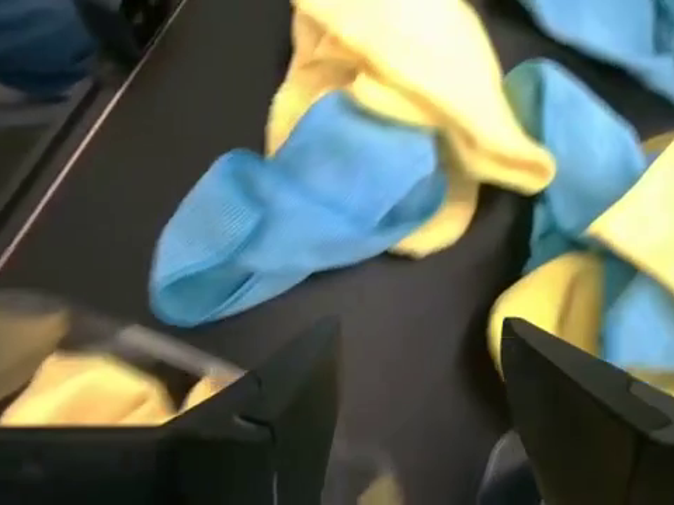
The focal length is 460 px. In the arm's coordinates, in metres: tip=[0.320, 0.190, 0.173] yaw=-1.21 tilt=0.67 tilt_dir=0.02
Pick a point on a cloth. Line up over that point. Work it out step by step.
Cloth: pixel (402, 51)
Where the gripper would land: (323, 360)
Gap right in the image ≈ 0.026 m
Gap up in the image ≈ 0.163 m
Image right, in the arm's axes = (cos(yaw), sin(yaw)) = (cos(-1.21), sin(-1.21)) = (0.353, -0.936)
Image up, in the arm's axes = (-sin(yaw), cos(yaw)) = (0.936, 0.353)
Move = gap right * image right + gap up * image up = 0.026 * (0.353, -0.936) + 0.163 * (0.936, 0.353) = (0.162, 0.033) m
Goal = tip + move = (0.320, 0.190) + (0.162, 0.033) = (0.482, 0.223) m
Length of the move = sqrt(0.162^2 + 0.033^2) = 0.165 m
Lined up already (within 0.02 m)? 0.165 >= 0.02, so no
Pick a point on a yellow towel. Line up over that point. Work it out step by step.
Yellow towel: pixel (670, 226)
Where the gripper would land: (323, 360)
Gap right in the image ≈ 0.210 m
Gap up in the image ≈ 0.083 m
Image right, in the arm's axes = (cos(yaw), sin(yaw)) = (cos(-1.21), sin(-1.21)) = (0.353, -0.936)
Image up, in the arm's axes = (-sin(yaw), cos(yaw)) = (0.936, 0.353)
Move = gap right * image right + gap up * image up = 0.210 * (0.353, -0.936) + 0.083 * (0.936, 0.353) = (0.152, -0.167) m
Goal = tip + move = (0.320, 0.190) + (0.152, -0.167) = (0.472, 0.023) m
Length of the move = sqrt(0.152^2 + (-0.167)^2) = 0.226 m
Lined up already (within 0.02 m)? 0.226 >= 0.02, so no
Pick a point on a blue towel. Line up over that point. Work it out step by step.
Blue towel: pixel (289, 216)
Where the gripper would land: (323, 360)
Gap right in the image ≈ -0.028 m
Gap up in the image ≈ 0.071 m
Image right, in the arm's axes = (cos(yaw), sin(yaw)) = (cos(-1.21), sin(-1.21)) = (0.353, -0.936)
Image up, in the arm's axes = (-sin(yaw), cos(yaw)) = (0.936, 0.353)
Move = gap right * image right + gap up * image up = -0.028 * (0.353, -0.936) + 0.071 * (0.936, 0.353) = (0.057, 0.051) m
Goal = tip + move = (0.320, 0.190) + (0.057, 0.051) = (0.377, 0.241) m
Length of the move = sqrt(0.057^2 + 0.051^2) = 0.076 m
Lined up already (within 0.02 m)? 0.076 >= 0.02, so no
